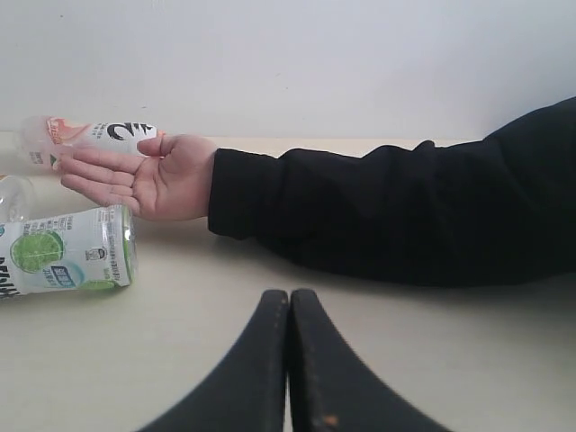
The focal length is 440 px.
Q1. Would pixel (99, 356) be farther from the viewpoint than pixel (412, 133)? (yes/no)
A1. no

Q2. Of pixel (23, 409) and pixel (37, 65), which one is farther from the camera? Tell me briefly.
A2. Looks like pixel (37, 65).

Q3. Tell me the distance from the viewpoint to pixel (439, 382). Tell me briefly.
A3. Roughly 326 millimeters.

Q4. Kindly provide the distance between pixel (37, 65) and pixel (439, 382). Answer in a sentence.
A4. The distance is about 621 millimeters.

Q5. What is the distance between the camera and pixel (189, 273)? Tell me briefly.
A5. About 411 millimeters from the camera.

Q6. Looking at this photo, what's the depth of pixel (416, 261)? Tell me briefly.
A6. 365 millimeters.

Q7. Find the distance between pixel (416, 261) and pixel (23, 409). Answer in a sentence.
A7. I'd say 299 millimeters.

